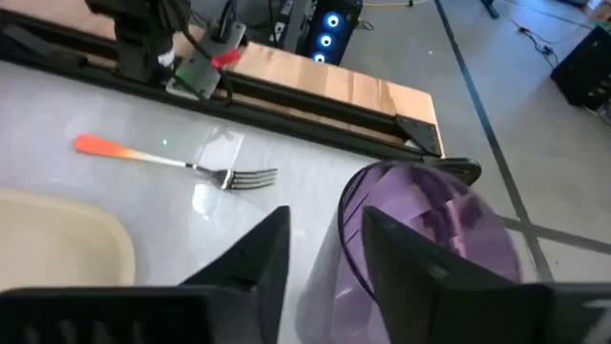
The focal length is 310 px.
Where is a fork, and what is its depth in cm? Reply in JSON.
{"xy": [232, 180], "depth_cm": 34.0}
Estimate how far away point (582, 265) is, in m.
1.572
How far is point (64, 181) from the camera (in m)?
0.296
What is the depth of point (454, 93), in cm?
248.0
